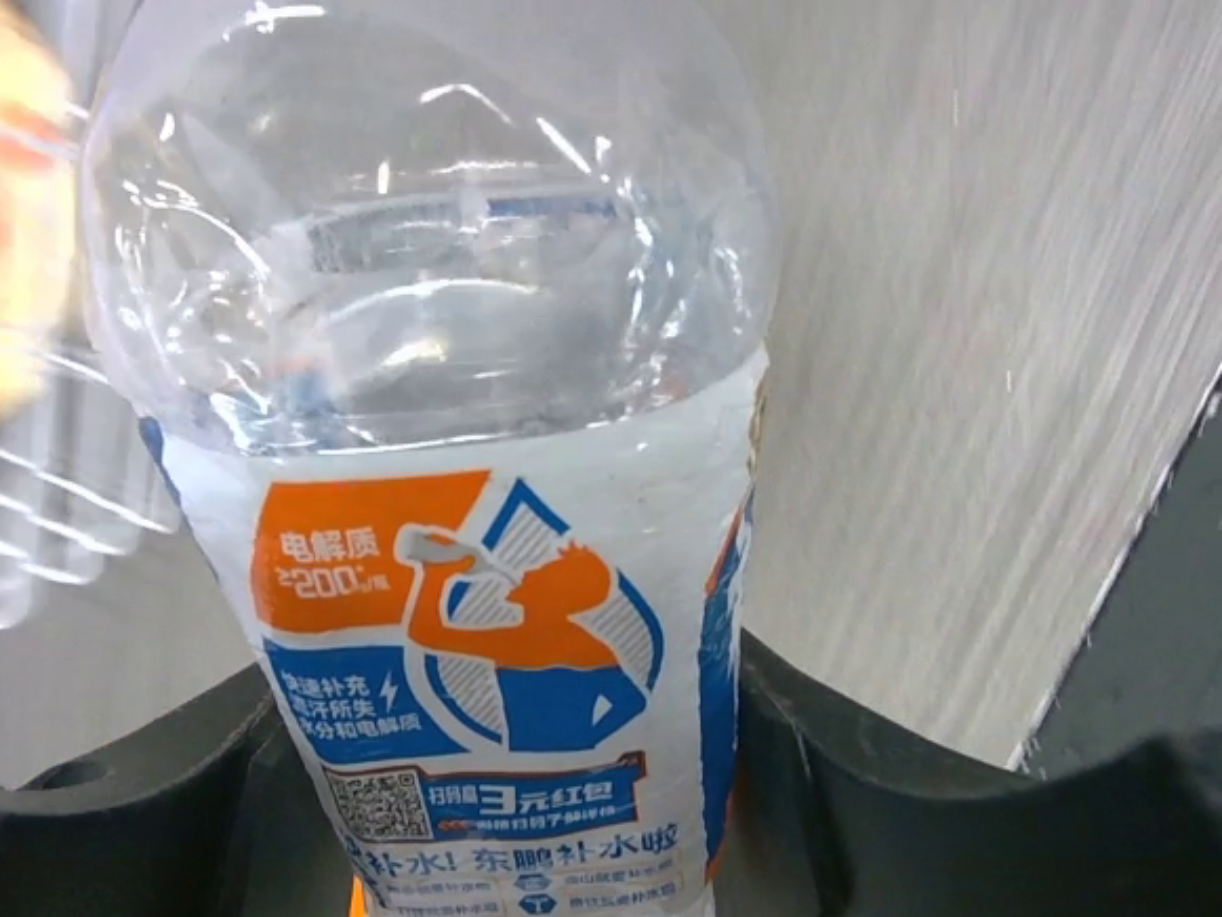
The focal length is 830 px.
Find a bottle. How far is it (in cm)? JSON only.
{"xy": [518, 547], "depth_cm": 7.3}
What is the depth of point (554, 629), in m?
0.078
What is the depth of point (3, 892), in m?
0.046
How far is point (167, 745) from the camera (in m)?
0.079
